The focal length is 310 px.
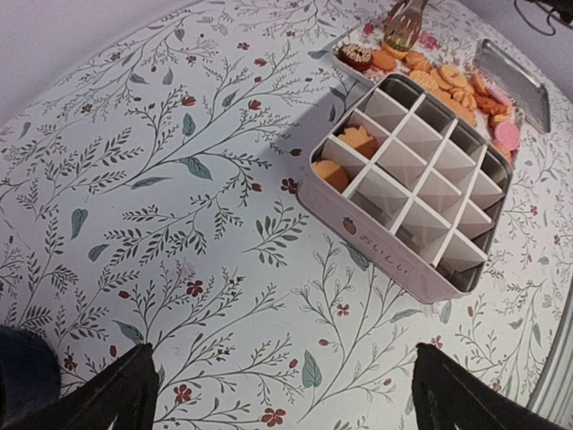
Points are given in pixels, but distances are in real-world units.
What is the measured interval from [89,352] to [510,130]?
56.6 cm

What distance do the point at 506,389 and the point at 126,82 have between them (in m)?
0.565

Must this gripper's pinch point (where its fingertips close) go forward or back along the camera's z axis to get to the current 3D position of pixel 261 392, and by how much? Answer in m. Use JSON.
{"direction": "forward", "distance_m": 0.123}

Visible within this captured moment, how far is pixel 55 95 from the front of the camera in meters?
0.298

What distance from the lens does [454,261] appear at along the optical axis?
25.2 centimetres

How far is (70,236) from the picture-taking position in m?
0.240

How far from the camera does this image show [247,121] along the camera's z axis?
12.29 inches

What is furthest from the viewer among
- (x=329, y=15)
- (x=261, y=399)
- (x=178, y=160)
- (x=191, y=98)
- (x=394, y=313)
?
(x=329, y=15)

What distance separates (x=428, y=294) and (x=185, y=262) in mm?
214

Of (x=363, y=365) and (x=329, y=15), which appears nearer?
(x=363, y=365)

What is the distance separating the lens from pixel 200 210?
0.268m

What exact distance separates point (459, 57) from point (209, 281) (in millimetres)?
534

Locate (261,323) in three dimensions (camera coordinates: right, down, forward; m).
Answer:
(-0.018, 0.093, 0.239)

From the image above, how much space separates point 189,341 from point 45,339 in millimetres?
142

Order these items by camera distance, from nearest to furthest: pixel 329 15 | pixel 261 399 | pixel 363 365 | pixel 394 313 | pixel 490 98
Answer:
pixel 261 399, pixel 363 365, pixel 394 313, pixel 490 98, pixel 329 15

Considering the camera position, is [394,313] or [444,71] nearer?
[394,313]

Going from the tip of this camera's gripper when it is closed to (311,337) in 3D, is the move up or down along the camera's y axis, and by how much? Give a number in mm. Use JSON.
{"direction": "down", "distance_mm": 54}

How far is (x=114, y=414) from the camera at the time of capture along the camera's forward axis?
62mm

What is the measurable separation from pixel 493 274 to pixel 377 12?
45.8 centimetres

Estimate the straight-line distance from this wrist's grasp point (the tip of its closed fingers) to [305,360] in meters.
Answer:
0.156

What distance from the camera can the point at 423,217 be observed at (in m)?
0.245

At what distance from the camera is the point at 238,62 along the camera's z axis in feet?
1.135

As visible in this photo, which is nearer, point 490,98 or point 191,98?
point 191,98

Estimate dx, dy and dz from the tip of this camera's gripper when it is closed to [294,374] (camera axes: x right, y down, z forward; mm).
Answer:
(8, 83, 132)

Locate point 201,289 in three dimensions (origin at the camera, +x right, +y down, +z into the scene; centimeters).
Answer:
(-6.8, 6.6, 24.3)

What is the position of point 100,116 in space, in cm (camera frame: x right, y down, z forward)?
(-20.8, -10.8, 29.3)

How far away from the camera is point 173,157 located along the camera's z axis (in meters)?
0.285
